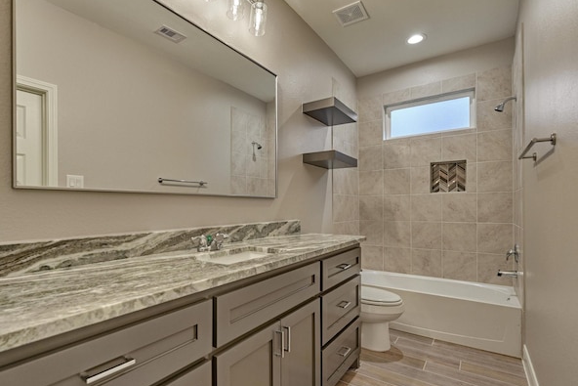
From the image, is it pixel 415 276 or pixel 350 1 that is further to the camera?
pixel 415 276

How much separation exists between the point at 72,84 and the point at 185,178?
60 centimetres

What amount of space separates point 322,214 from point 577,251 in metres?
1.87

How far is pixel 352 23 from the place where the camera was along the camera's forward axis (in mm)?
2594

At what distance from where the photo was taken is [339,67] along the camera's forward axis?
3.19 m

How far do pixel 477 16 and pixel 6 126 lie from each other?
10.6ft

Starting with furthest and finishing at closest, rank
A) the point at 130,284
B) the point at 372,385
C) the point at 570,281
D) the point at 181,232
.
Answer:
the point at 372,385 > the point at 181,232 > the point at 570,281 > the point at 130,284

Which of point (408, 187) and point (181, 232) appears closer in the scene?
point (181, 232)

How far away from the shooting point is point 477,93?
2.97m

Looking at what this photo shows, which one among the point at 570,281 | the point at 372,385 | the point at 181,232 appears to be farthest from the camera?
the point at 372,385

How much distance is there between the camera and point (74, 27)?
111 cm

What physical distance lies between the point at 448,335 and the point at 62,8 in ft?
10.5

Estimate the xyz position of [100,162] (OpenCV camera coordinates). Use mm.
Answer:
(-758, -120, 1156)

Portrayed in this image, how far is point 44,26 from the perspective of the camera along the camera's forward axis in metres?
1.02

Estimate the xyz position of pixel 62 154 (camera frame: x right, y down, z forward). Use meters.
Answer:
(-0.82, -0.14, 1.05)

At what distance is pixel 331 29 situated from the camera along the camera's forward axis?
8.83 feet

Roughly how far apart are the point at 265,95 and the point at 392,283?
2.44 metres

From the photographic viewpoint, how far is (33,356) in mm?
530

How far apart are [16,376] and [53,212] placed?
66 cm

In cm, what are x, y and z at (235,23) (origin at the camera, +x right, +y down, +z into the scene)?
(-33, -105, 184)

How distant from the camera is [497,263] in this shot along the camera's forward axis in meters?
2.86

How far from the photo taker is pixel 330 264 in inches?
64.6

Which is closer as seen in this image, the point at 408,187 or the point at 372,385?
the point at 372,385
